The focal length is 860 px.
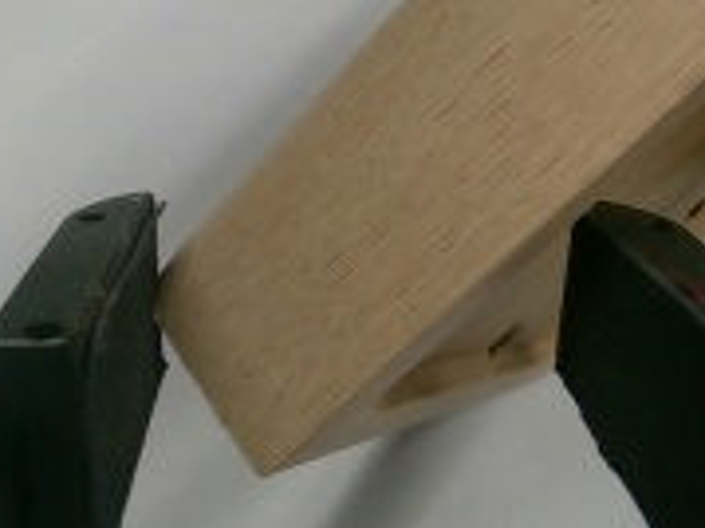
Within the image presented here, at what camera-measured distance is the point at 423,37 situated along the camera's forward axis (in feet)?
0.29

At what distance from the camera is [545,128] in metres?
0.09

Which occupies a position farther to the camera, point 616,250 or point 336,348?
point 336,348

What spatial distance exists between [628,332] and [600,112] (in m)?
0.02

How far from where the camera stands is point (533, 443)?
19.5 cm

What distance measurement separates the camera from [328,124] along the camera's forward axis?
0.301ft

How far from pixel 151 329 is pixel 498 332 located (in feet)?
0.28

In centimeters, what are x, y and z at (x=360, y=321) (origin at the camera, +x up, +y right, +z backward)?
(-0.7, 0.1, -11.0)

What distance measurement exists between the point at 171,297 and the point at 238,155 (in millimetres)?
113

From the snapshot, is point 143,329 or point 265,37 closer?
point 143,329

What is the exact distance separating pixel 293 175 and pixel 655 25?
0.04m

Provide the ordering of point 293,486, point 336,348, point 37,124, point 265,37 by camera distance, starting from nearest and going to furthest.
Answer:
point 336,348 < point 293,486 < point 37,124 < point 265,37

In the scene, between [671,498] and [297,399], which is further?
[297,399]

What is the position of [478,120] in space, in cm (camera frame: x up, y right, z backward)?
(1.4, 1.2, -8.5)

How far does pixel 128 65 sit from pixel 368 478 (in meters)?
0.12

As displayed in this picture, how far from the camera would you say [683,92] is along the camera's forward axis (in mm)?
93

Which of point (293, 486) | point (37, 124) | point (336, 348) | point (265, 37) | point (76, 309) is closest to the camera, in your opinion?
point (76, 309)

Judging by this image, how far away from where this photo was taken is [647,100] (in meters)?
0.10

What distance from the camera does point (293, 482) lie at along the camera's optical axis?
0.18m

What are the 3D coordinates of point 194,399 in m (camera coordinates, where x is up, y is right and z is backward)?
(-0.029, -0.034, -0.184)

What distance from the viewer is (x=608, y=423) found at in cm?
9.4

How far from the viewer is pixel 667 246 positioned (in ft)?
0.29
